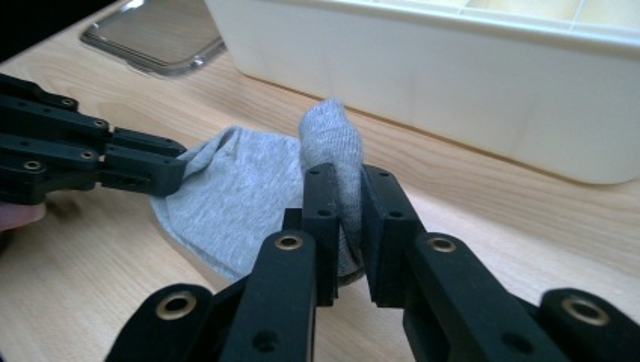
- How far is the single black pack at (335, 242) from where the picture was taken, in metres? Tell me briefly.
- I can't spot any single black pack.
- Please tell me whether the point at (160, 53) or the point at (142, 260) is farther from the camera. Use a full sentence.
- Of the point at (160, 53) and the point at (142, 260), the camera is farther from the point at (160, 53).
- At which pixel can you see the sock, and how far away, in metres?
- (233, 196), 0.18 metres
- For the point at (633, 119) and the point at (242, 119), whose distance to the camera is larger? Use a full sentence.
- Between the point at (633, 119) and the point at (242, 119), the greater distance from the camera belongs to the point at (242, 119).
